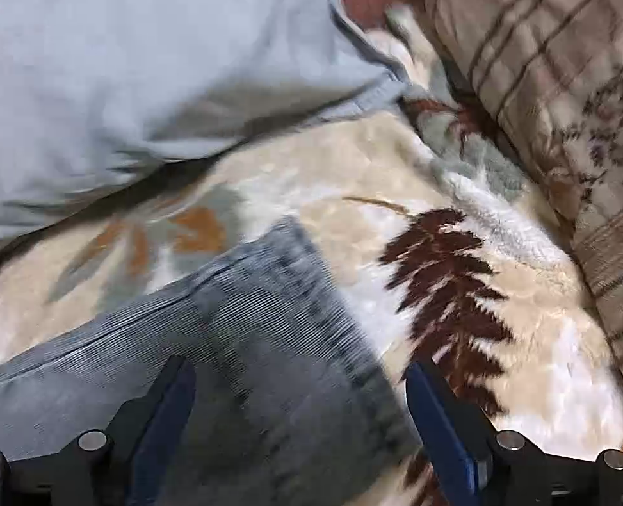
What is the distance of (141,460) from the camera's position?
0.224ft

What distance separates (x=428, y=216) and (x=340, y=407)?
0.111 metres

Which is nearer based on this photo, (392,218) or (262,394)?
(262,394)

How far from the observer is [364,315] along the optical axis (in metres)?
0.190

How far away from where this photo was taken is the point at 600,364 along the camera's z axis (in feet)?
0.505

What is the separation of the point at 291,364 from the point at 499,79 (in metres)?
0.210

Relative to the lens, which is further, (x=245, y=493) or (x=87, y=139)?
(x=87, y=139)

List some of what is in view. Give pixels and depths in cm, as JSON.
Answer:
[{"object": "denim", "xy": [226, 332], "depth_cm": 19.5}, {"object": "pale grey cloth", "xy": [47, 31], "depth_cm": 16.3}]

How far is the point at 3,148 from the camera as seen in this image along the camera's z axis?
177mm

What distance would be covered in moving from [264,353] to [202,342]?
3.5 cm

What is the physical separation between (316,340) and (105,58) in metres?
0.186

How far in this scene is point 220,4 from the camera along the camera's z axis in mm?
180

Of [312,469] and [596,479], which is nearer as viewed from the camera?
[596,479]

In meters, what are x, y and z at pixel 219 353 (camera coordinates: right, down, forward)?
(-0.046, 0.051, 0.191)

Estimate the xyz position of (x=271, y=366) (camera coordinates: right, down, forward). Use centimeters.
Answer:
(-1.9, 5.4, 18.3)

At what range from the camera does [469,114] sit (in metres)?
0.242

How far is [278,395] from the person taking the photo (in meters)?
0.176

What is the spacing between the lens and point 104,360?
19.5cm
